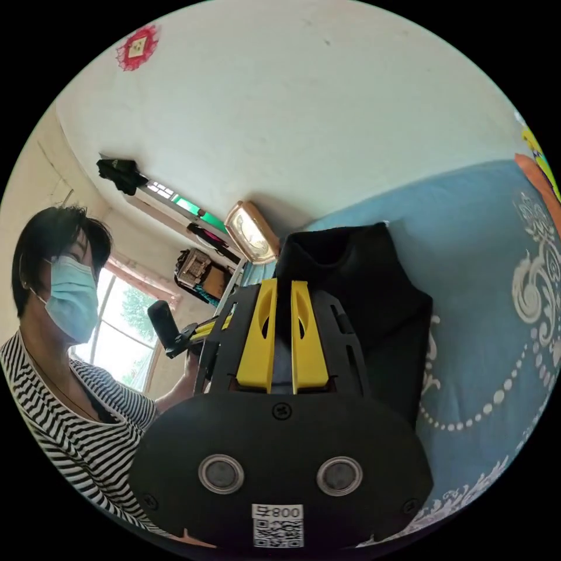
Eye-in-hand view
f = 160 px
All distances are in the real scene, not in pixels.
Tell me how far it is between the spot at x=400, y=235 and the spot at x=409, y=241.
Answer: ~0.03 m
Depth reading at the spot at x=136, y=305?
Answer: ~2.52 m
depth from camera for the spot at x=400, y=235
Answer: ~0.33 m
